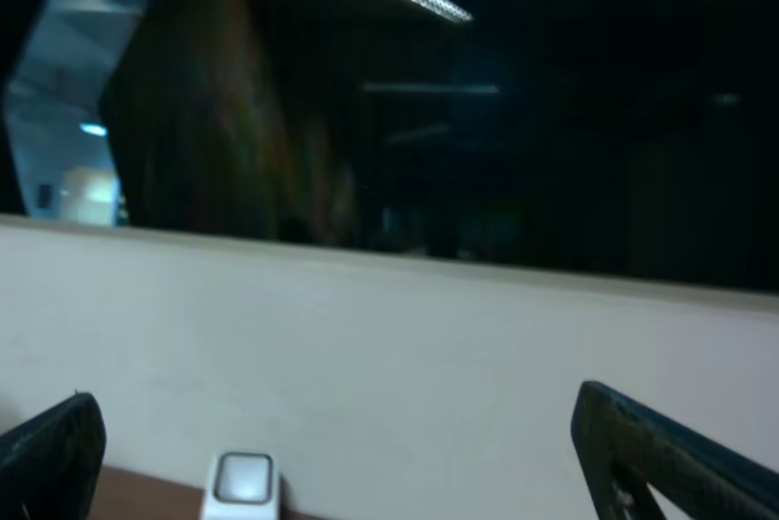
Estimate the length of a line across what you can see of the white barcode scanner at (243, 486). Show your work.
Actual span ≈ 8.9 cm
Opposite edges: (207, 486), (279, 486)
Span in pixels = 279 - 207 = 72 px
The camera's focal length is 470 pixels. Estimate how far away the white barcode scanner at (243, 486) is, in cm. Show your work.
Distance = focal length · actual span / span in pixels = 470 · 8.9 / 72 = 58.1 cm
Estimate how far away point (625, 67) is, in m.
0.585
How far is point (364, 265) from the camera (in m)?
0.642
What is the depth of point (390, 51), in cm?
65.4
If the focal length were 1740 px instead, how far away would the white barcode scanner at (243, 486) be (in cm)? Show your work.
Distance = focal length · actual span / span in pixels = 1740 · 8.9 / 72 = 215.1 cm
